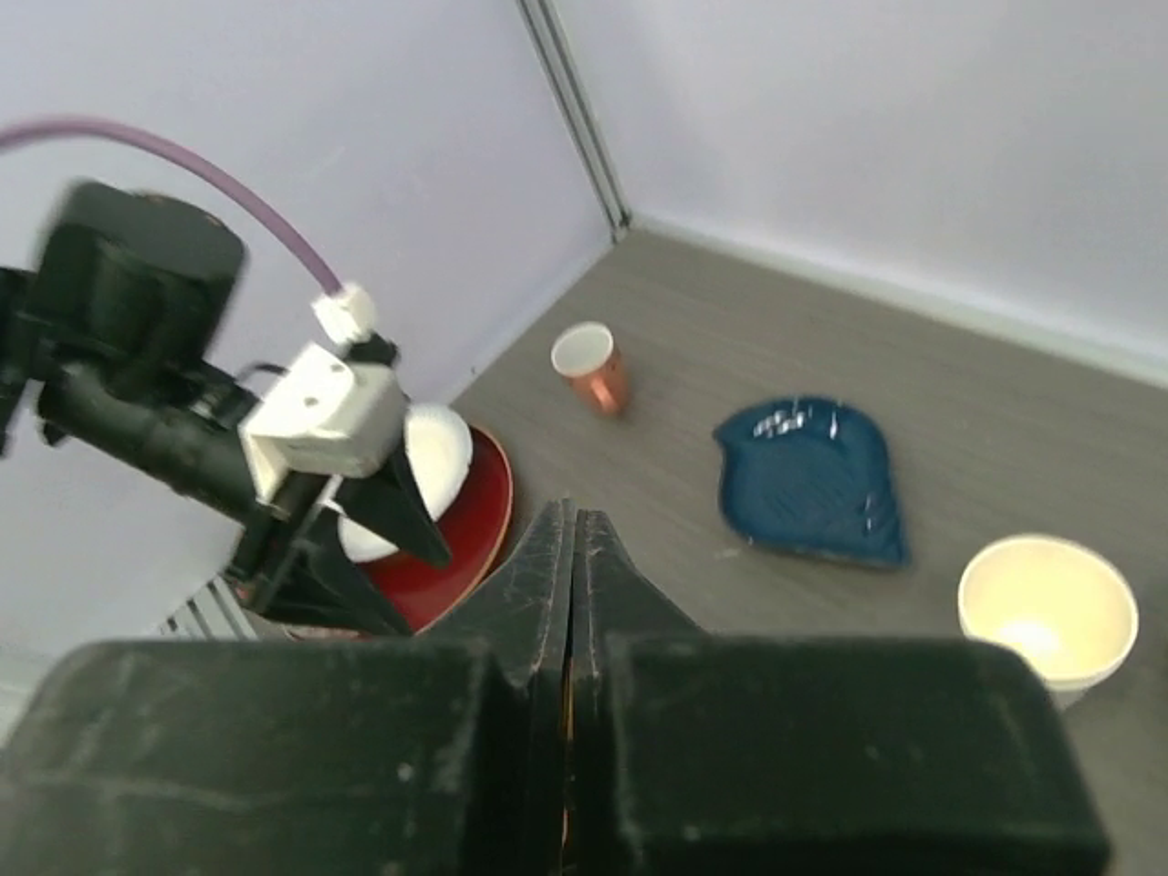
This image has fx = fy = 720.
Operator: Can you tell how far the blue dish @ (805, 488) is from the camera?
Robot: The camera is separated from the blue dish @ (805, 488) by 64.0 centimetres.
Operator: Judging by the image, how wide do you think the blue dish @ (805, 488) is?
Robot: The width of the blue dish @ (805, 488) is 14.6 centimetres.
